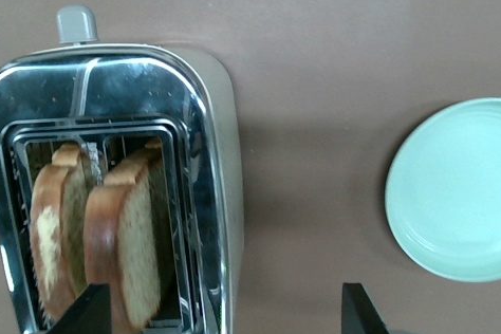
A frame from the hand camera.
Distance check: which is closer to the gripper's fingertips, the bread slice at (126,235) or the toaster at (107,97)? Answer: The bread slice
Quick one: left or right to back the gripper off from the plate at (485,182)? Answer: Left
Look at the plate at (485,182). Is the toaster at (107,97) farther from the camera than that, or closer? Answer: Closer
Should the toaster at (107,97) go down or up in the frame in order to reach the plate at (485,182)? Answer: Down
